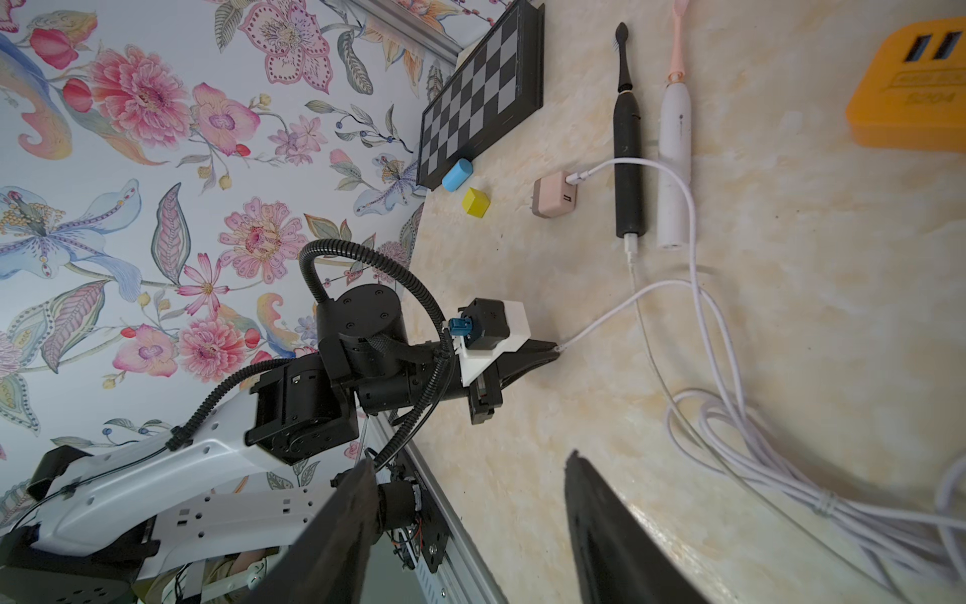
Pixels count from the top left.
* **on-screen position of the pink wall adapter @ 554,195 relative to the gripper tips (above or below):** above
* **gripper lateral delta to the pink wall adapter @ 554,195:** right 9.0 centimetres
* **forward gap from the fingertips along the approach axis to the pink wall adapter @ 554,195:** 32.1 centimetres
